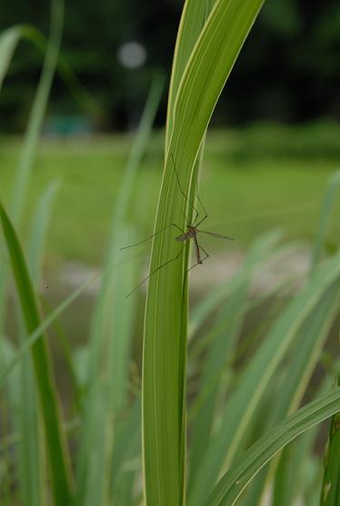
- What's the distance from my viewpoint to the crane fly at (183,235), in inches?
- Around 18.7in.
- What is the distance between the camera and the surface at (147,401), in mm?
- It's roughly 494mm from the lens.
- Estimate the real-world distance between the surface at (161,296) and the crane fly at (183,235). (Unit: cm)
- It's about 2.7cm.
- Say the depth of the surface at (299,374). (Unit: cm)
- It's roughly 64.9cm from the lens.
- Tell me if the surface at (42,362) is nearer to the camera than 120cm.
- Yes
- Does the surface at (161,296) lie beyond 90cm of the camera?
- No
